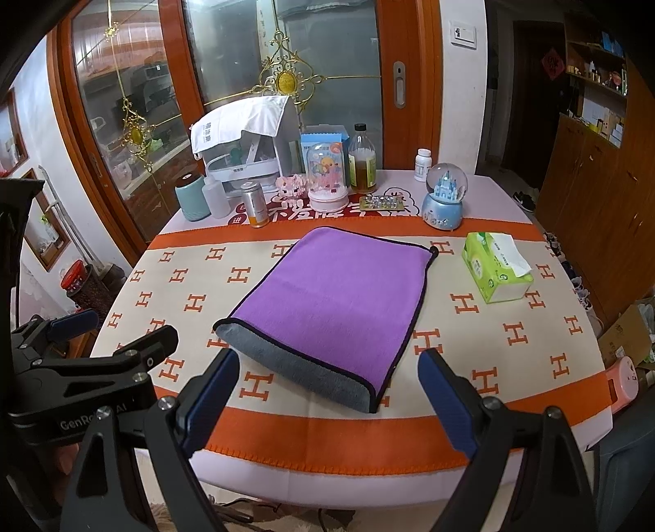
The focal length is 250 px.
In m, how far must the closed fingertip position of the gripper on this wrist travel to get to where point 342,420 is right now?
0.23

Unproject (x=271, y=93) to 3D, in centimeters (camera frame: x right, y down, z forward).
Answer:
(-18.2, -60.6, 62.5)

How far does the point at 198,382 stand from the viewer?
86 mm

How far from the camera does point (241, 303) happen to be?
448mm

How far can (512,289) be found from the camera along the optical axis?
0.36 meters

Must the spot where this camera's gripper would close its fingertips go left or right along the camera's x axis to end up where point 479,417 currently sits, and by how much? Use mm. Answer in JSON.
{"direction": "right", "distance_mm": 54}

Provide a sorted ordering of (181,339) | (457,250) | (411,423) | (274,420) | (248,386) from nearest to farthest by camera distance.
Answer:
(411,423) < (274,420) < (248,386) < (181,339) < (457,250)

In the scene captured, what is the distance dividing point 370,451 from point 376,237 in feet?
1.39

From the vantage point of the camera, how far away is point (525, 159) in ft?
6.62

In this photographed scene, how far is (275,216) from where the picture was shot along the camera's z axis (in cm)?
64.2

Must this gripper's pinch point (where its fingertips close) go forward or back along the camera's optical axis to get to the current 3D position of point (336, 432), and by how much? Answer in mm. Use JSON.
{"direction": "forward", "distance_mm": 161}

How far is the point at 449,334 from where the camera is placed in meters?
0.37

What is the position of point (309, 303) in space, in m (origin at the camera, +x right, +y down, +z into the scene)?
(-0.033, 0.039, 0.433)

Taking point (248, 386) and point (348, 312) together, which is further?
point (348, 312)

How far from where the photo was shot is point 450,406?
3.28 inches

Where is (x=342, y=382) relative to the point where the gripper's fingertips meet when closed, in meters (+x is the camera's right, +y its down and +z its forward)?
(0.019, 0.102, 0.192)

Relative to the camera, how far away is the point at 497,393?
0.938ft

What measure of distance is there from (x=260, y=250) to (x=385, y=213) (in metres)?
0.32

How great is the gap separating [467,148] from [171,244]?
3.322 ft

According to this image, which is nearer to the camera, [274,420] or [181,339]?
[274,420]

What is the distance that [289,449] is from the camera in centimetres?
27.8

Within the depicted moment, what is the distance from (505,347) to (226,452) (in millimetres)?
465

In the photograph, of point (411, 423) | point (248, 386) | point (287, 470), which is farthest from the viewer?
point (248, 386)

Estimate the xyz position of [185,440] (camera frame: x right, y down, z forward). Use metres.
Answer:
(-0.049, 0.054, 0.062)

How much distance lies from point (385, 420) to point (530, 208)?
2.57m

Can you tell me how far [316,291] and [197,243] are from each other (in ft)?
1.26

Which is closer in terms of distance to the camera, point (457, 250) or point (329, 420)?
point (329, 420)
